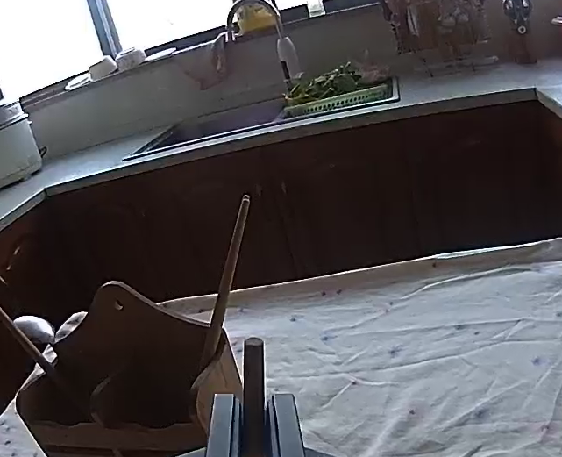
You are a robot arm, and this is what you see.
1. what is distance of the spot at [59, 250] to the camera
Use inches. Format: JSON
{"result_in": 63.1}
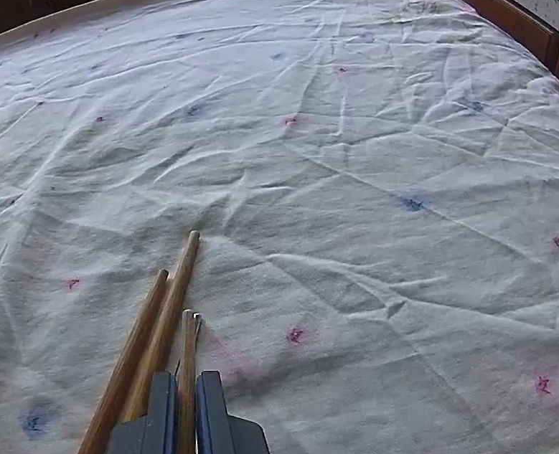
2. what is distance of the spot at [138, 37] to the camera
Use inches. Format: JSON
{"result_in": 13.3}
